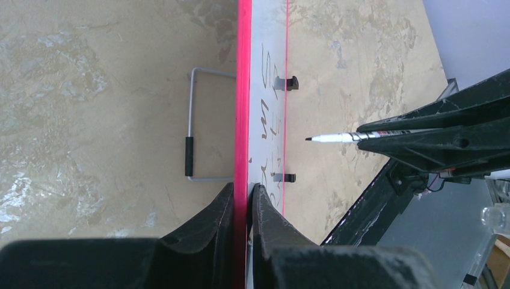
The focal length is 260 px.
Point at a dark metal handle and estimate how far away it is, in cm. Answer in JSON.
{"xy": [188, 165], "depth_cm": 34.9}
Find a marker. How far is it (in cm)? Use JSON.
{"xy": [346, 136], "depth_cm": 24.8}
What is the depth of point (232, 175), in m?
0.385
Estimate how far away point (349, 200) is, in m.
0.521
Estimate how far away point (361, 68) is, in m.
0.533
